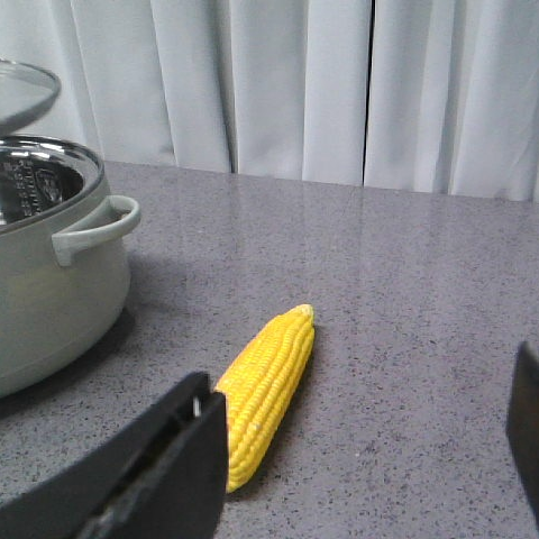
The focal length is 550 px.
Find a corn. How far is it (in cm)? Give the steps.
Location: (258, 384)
Opposite edges: (223, 376), (286, 407)
Apparent size = sqrt((286 - 223)^2 + (407 - 376)^2) = 70 px
Real size ≈ 4.7 cm
Depth = focal length * real size / apparent size = 550 * 4.7 / 70 = 36.9 cm
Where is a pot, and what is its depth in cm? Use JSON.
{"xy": [63, 272], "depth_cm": 38.2}
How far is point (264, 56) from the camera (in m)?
0.746
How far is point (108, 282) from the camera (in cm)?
43.1
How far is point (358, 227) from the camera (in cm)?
68.3
